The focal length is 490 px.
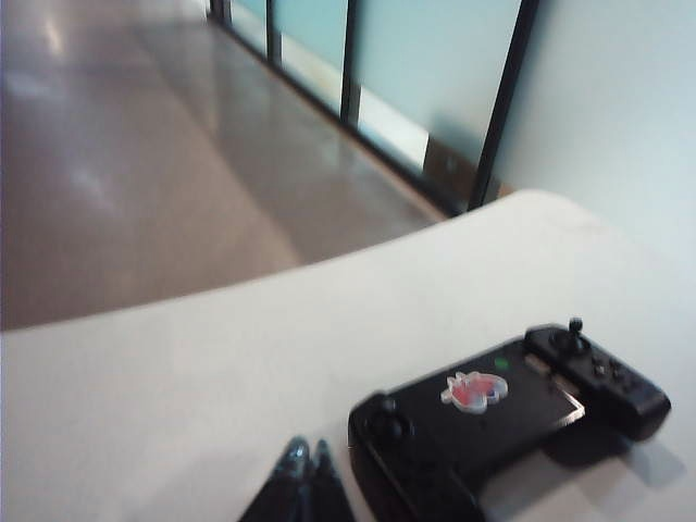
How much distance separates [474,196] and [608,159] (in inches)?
21.65

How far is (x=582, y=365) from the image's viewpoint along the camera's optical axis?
0.359m

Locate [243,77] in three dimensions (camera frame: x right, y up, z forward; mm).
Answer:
(-688, 1115, 2989)

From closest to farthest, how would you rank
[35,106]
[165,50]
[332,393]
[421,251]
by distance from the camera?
1. [332,393]
2. [421,251]
3. [35,106]
4. [165,50]

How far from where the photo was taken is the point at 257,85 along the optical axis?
2.932m

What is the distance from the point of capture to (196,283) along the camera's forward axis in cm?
150.6

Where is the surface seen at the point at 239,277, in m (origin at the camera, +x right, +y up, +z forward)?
(-0.367, -0.048, 1.544)

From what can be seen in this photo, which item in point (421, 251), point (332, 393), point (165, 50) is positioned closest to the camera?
point (332, 393)

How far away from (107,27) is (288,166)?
7.351ft

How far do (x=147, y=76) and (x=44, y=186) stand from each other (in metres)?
1.255

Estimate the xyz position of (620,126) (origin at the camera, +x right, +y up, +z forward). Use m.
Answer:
(0.694, 0.359, 1.310)

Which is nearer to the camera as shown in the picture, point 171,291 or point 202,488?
point 202,488

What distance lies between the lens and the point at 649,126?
1.241 m

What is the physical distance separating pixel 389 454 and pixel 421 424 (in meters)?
0.037

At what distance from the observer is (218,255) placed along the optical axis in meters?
1.625

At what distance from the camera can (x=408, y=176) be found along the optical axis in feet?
7.098

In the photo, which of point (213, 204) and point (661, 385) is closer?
point (661, 385)

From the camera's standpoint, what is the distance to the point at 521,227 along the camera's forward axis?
0.592 metres

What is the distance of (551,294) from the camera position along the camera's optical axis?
1.625 ft

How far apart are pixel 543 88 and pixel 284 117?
1.470 meters

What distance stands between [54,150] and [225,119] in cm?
78.0

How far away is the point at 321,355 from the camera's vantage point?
397mm
